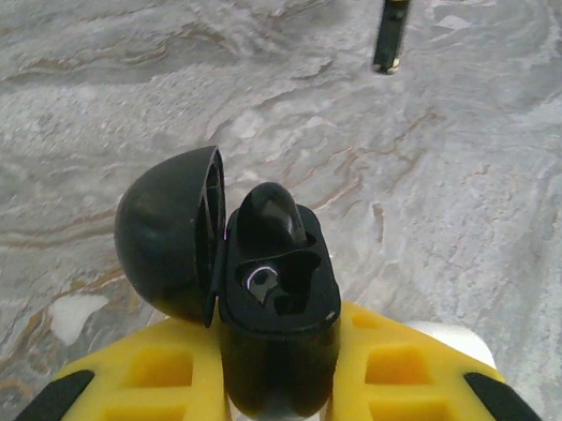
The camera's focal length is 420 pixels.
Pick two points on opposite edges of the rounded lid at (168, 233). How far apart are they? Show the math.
Real size ≈ 2.9 cm
Opposite edges: (158, 308), (179, 155)
Apparent size = sqrt((179 - 158)^2 + (308 - 155)^2) = 154 px
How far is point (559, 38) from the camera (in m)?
0.389
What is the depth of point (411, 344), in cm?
7.1
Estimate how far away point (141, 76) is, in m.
0.255
